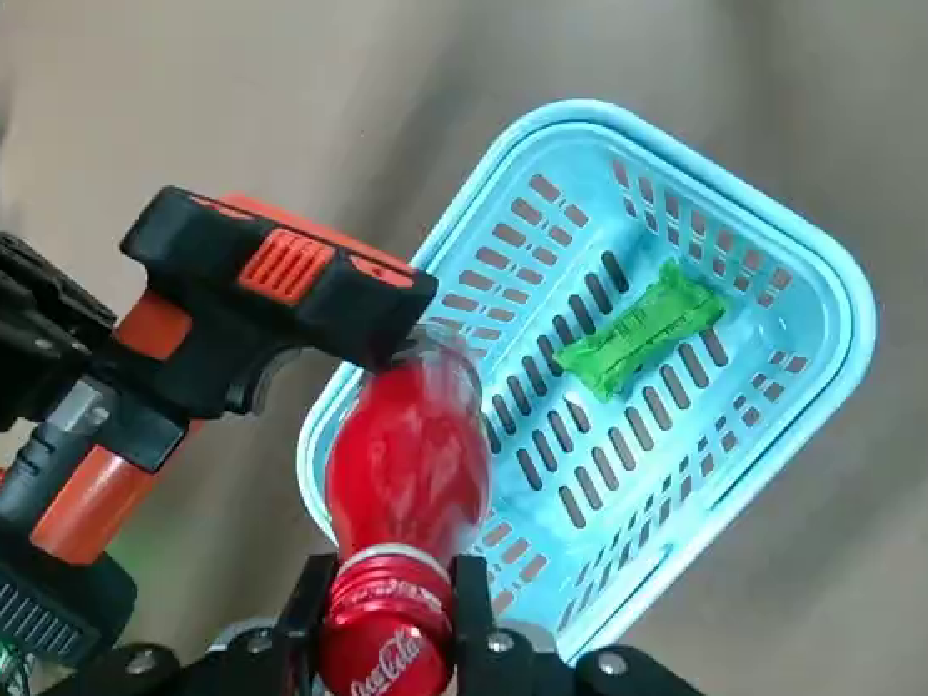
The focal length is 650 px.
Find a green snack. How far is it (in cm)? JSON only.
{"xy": [675, 307], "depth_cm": 46.9}
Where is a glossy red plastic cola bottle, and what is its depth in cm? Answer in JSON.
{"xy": [408, 461], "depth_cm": 16.8}
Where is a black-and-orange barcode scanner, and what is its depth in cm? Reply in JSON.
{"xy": [252, 282], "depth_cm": 20.9}
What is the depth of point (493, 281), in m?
0.464
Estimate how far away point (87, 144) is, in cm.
79.2
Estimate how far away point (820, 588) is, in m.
0.469
